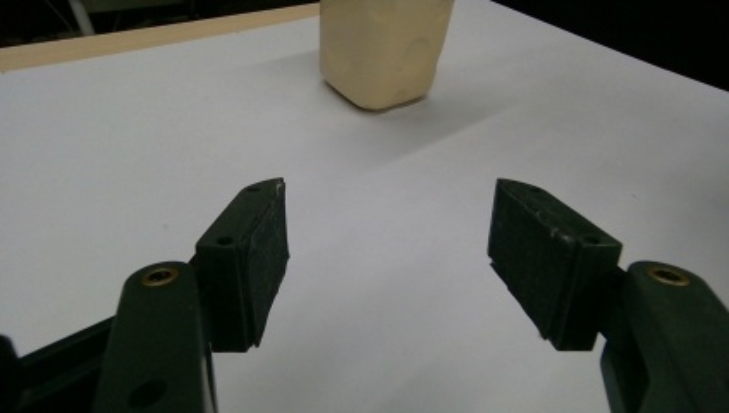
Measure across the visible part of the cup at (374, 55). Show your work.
Real size ≈ 9.6 cm
Edges: (320, 55), (439, 55)
Size in the image = 439 - 320 = 119 px
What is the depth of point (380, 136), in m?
0.29
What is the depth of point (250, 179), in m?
0.24
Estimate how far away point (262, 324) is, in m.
0.08
